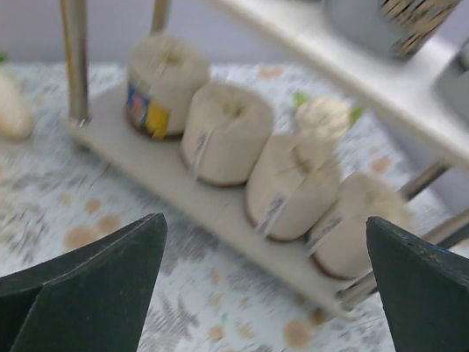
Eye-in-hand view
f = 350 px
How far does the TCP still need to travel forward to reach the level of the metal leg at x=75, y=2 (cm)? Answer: Approx. 29.6 cm
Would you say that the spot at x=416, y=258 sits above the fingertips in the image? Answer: No
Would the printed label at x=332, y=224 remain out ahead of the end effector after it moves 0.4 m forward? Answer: No
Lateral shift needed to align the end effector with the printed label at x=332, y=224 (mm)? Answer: Right: 83 mm
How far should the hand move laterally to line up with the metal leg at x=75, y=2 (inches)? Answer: Left: 8.1 in
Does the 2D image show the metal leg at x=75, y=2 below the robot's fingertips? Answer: No
